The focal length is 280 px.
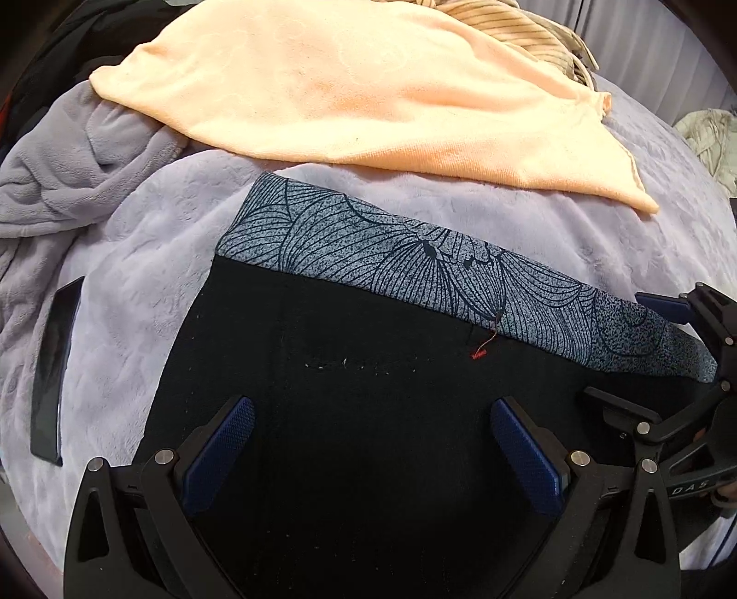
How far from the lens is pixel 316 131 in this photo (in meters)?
0.177

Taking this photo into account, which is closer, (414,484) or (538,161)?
(414,484)

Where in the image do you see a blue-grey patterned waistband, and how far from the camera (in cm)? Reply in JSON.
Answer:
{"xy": [437, 267], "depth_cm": 12.0}

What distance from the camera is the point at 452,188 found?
0.540 feet

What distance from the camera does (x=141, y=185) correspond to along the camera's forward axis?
0.154 meters

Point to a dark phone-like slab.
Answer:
[51, 367]

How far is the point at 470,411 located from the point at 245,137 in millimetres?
232

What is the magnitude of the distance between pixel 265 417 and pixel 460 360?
0.269ft

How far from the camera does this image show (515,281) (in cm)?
12.2

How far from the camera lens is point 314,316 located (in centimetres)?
11.5

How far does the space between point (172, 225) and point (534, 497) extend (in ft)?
0.759

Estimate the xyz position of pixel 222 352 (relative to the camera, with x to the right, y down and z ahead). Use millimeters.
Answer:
(-63, 17, 109)

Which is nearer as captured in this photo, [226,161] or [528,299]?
[528,299]

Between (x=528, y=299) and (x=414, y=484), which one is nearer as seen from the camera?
(x=414, y=484)

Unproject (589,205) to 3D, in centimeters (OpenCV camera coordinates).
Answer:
(17.2, -8.4, 16.1)

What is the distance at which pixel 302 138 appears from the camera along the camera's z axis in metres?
0.174

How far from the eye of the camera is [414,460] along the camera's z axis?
0.318 feet

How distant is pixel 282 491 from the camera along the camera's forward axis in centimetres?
9.0

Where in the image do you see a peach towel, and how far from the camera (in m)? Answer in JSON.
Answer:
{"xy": [369, 92], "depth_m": 0.182}

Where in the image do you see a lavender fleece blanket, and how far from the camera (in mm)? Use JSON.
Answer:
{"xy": [137, 258], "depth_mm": 132}

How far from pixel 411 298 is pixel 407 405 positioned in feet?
0.144
